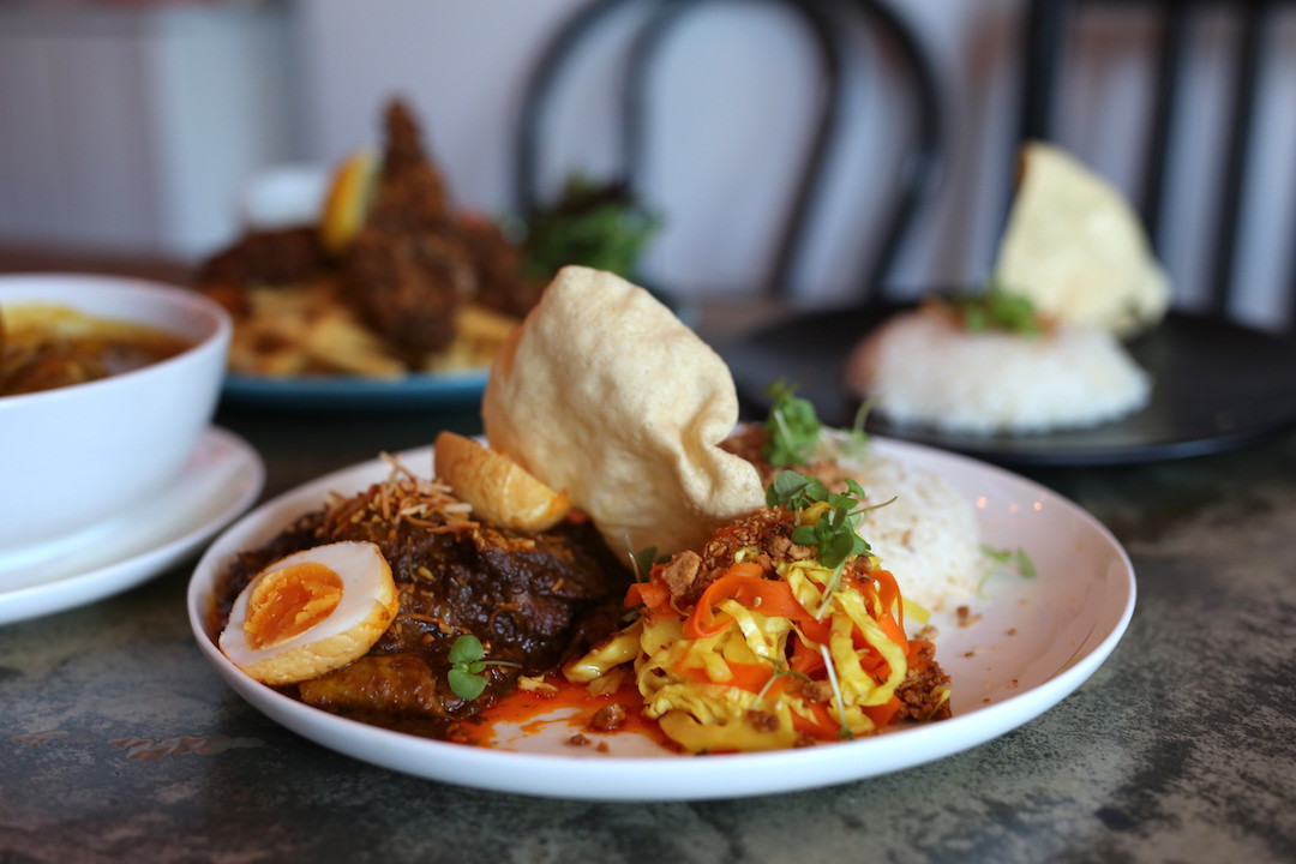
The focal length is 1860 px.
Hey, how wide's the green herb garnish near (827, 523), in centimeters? Just about 3.1 centimeters.
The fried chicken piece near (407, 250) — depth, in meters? Approximately 0.867 meters.
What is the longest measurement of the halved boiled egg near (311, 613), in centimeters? 5.2 centimeters end to end.
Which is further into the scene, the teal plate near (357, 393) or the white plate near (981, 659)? I think the teal plate.
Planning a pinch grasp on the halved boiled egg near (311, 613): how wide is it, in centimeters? Probably around 3.5 centimeters.
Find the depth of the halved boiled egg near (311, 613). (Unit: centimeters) The depth is 52.9 centimeters.
